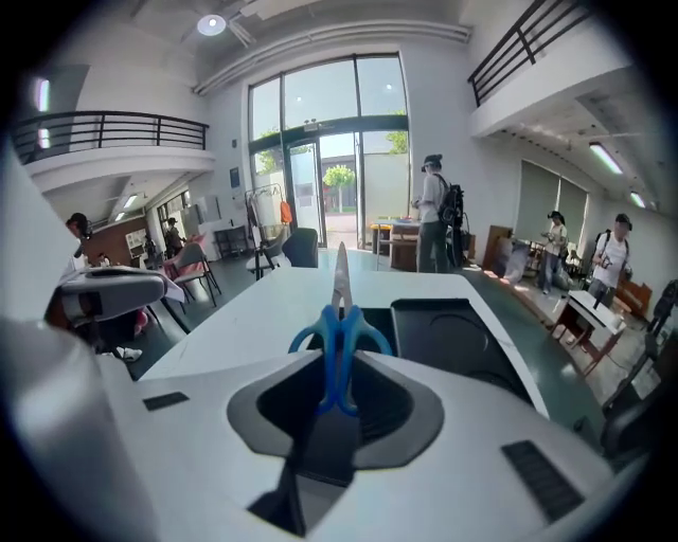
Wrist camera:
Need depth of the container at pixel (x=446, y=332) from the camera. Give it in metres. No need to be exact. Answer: 0.21 m
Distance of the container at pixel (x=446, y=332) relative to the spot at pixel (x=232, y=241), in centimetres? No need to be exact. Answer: 483 cm
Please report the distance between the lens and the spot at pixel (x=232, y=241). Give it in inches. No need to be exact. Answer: 149 in
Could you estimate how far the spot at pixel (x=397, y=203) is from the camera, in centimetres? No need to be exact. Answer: 303 cm
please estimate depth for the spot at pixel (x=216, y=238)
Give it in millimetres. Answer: 3684 mm
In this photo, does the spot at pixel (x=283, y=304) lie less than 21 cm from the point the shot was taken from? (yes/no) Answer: No
